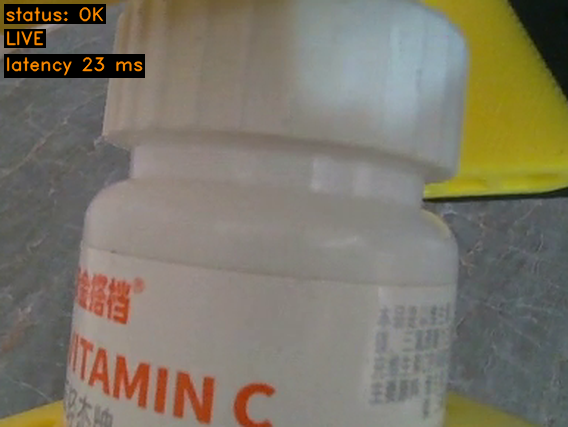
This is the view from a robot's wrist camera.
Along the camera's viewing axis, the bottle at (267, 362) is 54 mm out.
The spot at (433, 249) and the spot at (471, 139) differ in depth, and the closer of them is the spot at (433, 249).
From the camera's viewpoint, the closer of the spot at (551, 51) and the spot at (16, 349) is the spot at (551, 51).
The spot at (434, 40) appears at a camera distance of 64 mm.
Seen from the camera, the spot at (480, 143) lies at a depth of 107 mm.
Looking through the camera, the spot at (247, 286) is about 54 mm away.
